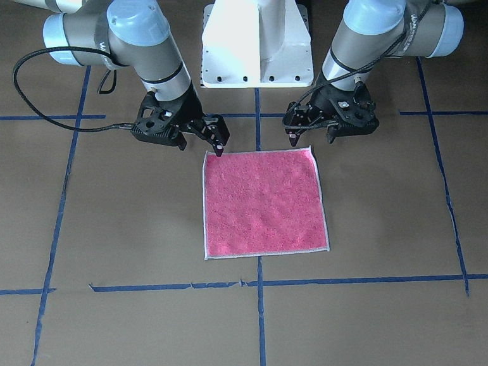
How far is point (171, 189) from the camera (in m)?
0.913
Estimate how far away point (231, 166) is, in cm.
93.3
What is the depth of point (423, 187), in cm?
94.2
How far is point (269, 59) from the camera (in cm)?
103.9
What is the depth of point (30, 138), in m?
0.947
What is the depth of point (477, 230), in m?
0.904
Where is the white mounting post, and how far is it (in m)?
(245, 43), 1.004 m
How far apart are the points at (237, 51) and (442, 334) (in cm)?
77.6
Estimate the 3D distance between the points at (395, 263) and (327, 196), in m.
0.196
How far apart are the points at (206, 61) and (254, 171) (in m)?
0.318
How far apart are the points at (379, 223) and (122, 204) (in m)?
0.526
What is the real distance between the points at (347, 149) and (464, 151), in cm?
26.6
